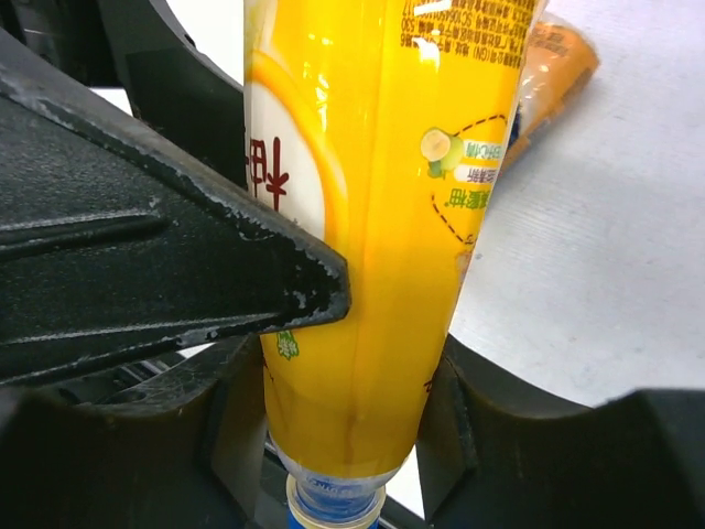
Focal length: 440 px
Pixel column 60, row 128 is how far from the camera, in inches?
2.5 in

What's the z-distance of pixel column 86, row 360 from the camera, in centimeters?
7.6 cm

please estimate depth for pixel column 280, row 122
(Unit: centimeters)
7.6 cm

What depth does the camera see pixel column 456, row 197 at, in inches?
3.0 in

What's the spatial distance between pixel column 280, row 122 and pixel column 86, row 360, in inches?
2.1 in

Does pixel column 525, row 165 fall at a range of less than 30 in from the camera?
yes

